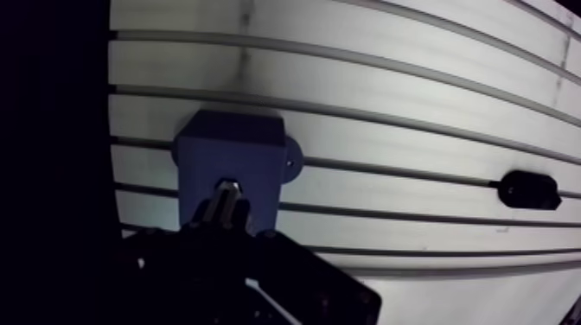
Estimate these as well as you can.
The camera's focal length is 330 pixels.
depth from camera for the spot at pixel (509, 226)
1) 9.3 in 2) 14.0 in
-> 2
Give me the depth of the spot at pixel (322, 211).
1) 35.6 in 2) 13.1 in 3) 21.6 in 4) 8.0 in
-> 2
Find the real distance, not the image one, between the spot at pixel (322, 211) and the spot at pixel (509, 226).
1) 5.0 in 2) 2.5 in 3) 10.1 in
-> 3
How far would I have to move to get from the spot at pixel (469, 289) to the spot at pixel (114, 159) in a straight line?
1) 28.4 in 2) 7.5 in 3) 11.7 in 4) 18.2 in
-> 4
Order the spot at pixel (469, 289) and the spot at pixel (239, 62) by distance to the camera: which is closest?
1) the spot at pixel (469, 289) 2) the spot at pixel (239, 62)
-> 2
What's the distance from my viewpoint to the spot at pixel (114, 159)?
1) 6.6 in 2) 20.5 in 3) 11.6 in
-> 3
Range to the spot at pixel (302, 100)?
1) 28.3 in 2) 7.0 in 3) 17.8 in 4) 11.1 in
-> 4
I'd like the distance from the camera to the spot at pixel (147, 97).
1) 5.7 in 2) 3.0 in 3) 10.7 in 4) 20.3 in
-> 3
